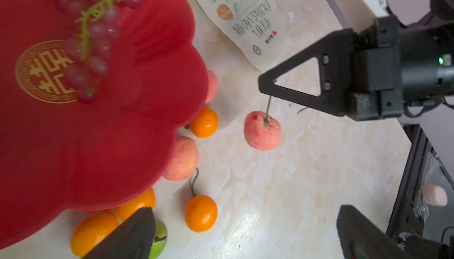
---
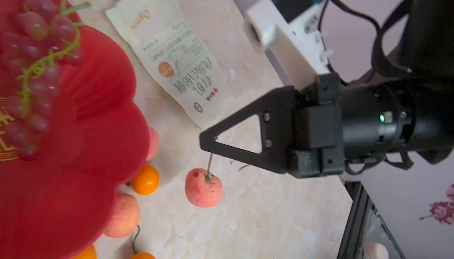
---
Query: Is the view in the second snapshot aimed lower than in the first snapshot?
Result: No.
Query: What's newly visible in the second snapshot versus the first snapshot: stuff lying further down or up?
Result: Up.
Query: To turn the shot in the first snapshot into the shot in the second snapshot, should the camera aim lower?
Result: No.
